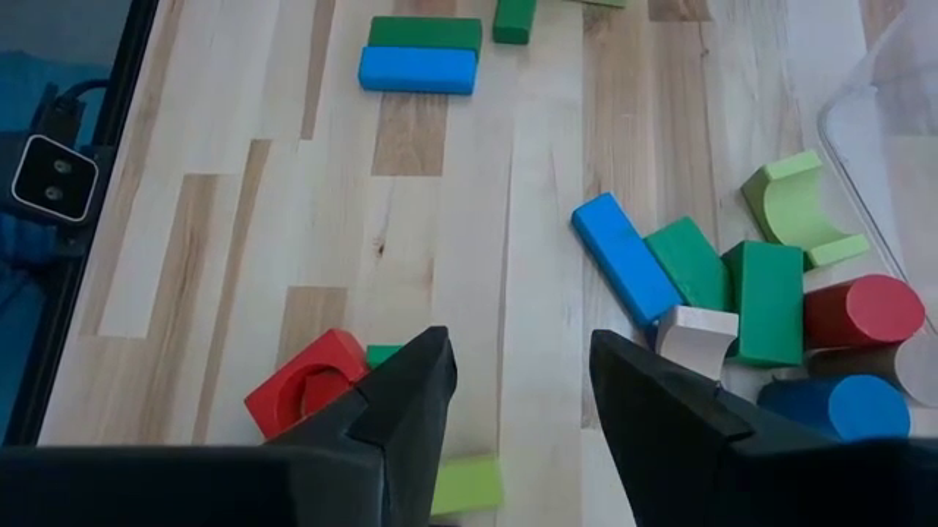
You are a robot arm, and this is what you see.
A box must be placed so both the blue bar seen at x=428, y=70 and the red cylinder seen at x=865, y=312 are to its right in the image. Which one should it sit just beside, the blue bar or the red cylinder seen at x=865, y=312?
the blue bar
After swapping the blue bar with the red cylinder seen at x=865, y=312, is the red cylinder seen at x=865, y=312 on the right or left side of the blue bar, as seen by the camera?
left
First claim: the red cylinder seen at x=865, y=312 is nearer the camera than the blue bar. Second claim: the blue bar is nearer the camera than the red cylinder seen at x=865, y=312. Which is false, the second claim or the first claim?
the second claim
